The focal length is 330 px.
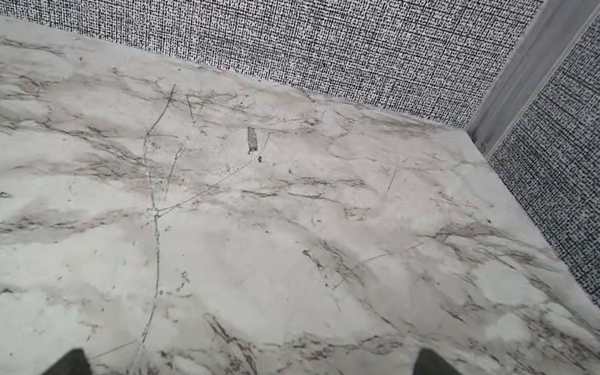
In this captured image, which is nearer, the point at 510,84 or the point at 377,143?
the point at 377,143

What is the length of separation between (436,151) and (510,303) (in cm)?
19.6

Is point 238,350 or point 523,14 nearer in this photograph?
point 238,350

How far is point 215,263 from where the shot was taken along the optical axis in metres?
0.21

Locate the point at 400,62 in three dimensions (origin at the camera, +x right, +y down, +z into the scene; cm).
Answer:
(13.7, -16.7, 48.8)

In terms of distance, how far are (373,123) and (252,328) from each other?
0.31m

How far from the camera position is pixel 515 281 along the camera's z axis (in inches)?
11.45

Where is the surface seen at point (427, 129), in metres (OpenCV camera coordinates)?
(0.164, -0.072, 0.465)

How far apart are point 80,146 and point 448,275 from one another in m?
0.31

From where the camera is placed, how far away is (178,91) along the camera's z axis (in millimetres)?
357

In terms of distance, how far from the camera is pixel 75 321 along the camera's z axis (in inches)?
6.22

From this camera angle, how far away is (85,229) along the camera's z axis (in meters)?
0.20

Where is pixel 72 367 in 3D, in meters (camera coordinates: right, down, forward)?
(-0.059, 0.044, 0.079)

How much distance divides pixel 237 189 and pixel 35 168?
152 millimetres

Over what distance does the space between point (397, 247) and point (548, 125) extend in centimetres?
31.6

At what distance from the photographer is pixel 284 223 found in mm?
257

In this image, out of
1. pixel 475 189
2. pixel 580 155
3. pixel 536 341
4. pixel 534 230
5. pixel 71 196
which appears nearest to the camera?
pixel 71 196

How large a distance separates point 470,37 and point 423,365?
48.7 cm

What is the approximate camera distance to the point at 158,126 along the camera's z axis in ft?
0.98

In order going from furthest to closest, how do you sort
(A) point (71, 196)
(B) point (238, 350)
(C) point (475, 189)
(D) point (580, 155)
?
(D) point (580, 155)
(C) point (475, 189)
(A) point (71, 196)
(B) point (238, 350)

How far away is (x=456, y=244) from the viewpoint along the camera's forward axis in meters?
0.30

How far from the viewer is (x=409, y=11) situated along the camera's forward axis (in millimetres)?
454

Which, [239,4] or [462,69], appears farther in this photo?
[462,69]
